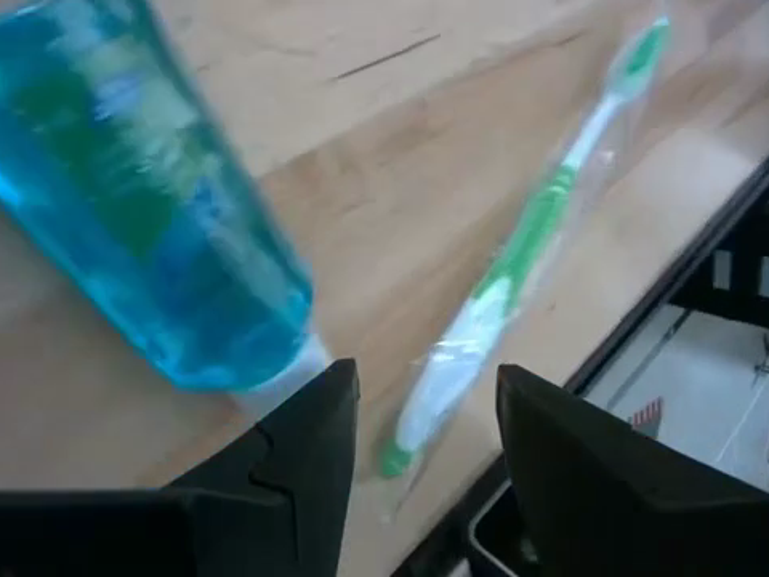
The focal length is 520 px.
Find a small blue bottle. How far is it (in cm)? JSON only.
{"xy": [53, 95], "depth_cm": 7.1}
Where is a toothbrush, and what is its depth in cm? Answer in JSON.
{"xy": [460, 353], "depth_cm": 15.8}
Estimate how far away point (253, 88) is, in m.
0.109
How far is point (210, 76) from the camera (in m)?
0.103
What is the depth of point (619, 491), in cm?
6.2
